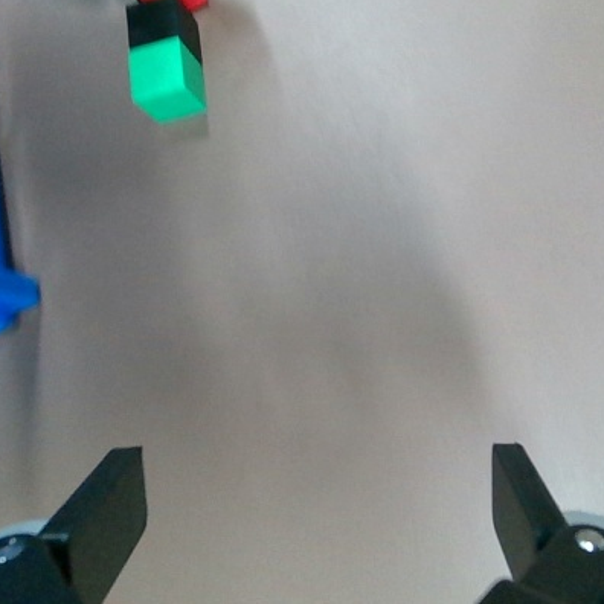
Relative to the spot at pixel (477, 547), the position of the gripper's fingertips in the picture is higher.
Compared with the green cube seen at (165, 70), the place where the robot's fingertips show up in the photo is lower.
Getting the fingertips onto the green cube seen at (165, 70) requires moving 10.5cm to the left, 14.0cm up and 21.5cm forward.
